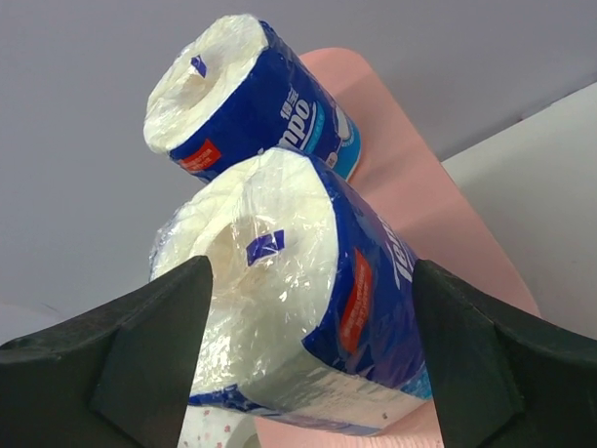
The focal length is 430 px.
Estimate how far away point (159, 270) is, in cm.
18.2
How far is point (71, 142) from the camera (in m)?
0.573
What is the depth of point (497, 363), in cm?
7.9
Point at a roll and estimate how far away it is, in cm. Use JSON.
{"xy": [240, 101], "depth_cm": 22.9}
